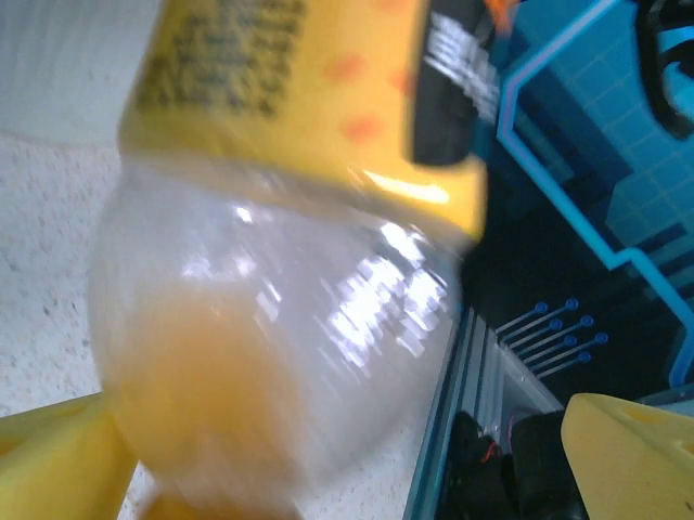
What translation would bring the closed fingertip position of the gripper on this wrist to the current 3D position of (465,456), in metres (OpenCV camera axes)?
(0.128, 0.181, 0.365)

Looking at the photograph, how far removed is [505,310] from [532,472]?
34.3 centimetres

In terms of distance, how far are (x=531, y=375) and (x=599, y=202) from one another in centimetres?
30.8

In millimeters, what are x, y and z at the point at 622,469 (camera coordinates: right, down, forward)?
(49, 37, 73)

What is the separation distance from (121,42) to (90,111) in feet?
0.23

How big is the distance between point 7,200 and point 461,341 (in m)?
0.54

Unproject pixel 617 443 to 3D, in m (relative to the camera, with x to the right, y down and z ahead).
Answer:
(0.049, 0.033, 0.075)

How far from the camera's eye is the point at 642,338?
61.1 centimetres

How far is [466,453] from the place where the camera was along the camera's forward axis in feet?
1.52

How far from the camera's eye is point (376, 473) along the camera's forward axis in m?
0.38

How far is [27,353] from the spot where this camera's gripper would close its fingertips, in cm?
25.3

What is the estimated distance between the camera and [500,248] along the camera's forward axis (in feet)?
2.05

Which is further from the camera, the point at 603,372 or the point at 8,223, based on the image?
the point at 603,372

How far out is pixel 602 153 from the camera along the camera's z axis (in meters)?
0.52

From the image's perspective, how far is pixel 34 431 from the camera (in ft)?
0.23

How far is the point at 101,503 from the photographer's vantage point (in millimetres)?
79

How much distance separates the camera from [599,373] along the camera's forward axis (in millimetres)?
660

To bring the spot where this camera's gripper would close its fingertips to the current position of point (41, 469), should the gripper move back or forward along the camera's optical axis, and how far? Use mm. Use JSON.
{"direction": "back", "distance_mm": 28}

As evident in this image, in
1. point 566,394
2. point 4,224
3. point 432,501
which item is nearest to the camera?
point 4,224

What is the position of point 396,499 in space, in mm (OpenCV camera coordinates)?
(44, 216, 376)

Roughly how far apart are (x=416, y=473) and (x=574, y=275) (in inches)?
14.74

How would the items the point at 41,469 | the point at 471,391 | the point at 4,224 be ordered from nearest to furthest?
the point at 41,469, the point at 4,224, the point at 471,391

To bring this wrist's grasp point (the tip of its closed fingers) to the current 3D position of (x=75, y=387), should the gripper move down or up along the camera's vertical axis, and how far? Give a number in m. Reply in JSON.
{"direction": "down", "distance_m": 0.045}

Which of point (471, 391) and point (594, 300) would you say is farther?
point (594, 300)

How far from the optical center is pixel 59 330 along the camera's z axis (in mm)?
271

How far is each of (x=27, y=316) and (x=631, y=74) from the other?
0.62m

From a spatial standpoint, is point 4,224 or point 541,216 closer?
point 4,224
